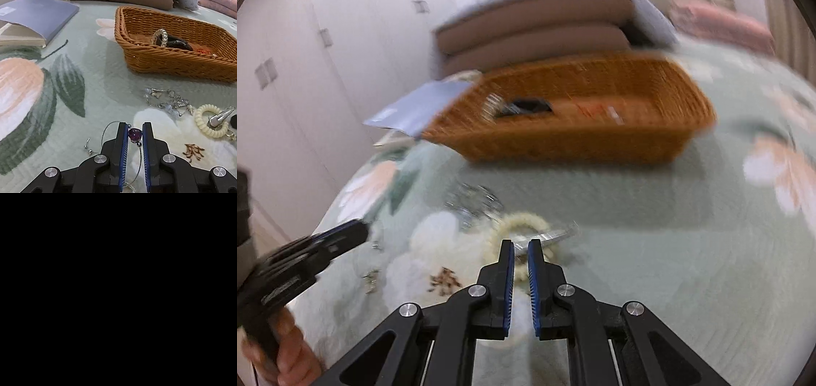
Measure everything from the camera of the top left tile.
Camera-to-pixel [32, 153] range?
About 145 millimetres
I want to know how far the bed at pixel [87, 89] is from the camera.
About 218 millimetres
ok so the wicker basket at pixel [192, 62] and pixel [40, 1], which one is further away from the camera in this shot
Pixel [40, 1]
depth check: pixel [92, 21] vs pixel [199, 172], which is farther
Pixel [92, 21]
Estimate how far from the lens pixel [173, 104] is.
About 215 millimetres
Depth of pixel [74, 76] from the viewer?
About 232 millimetres
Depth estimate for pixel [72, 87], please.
About 217 millimetres
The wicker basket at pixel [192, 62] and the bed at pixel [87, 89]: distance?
About 159 millimetres
